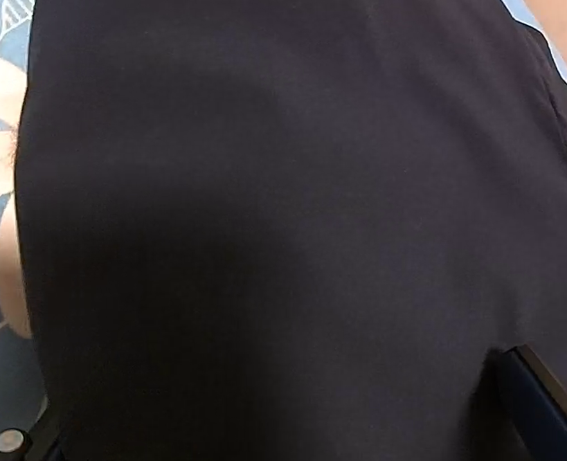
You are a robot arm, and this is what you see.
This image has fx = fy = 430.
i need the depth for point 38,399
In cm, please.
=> 10.2 centimeters
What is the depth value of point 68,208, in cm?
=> 8.7 centimeters
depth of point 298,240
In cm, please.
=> 9.4 centimeters
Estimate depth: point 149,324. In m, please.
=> 0.082 meters
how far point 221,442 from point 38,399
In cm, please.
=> 6.4 centimeters
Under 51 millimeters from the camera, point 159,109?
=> no
